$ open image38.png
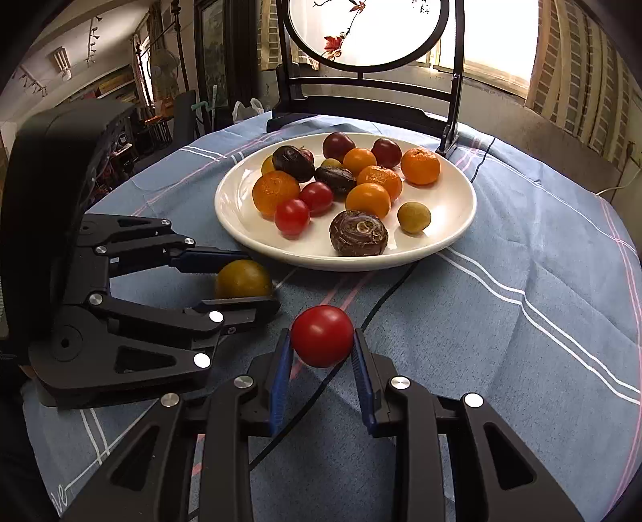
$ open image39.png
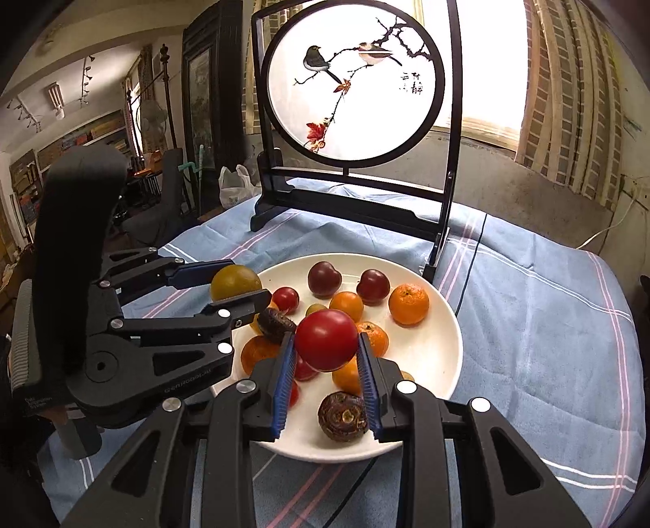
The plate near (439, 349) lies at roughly 22.6 cm from the camera.
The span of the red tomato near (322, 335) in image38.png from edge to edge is 3.0 cm.
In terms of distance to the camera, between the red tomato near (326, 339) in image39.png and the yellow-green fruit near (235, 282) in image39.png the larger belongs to the yellow-green fruit.
